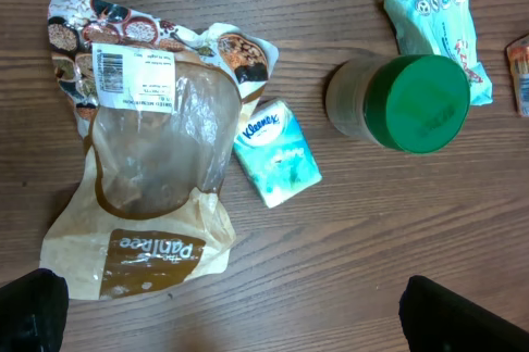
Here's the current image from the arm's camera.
sideways move needed to align with the small Kleenex pack at x=271, y=149 (inches)?
Answer: right 1.2
Please tell me if, in the camera image, the end effector must shift up or down to be aimed at the green-lidded jar at x=397, y=99.
Answer: up
Figure out whether the brown snack bag at x=162, y=83 lies left or right of the hand.
Answer: left
How would the gripper need to translate, in its own coordinates, for its tips to touch the teal snack packet at x=427, y=8 (inches)?
Answer: right 6.1, then up 2.5, then forward 9.2
Along the direction of approach, how far does the green-lidded jar at x=397, y=99 lie ahead of the tips (inches)? Digits only.
Answer: 6.0
Should the end effector go left or right so it's aligned with the green-lidded jar at x=397, y=99?
Answer: right
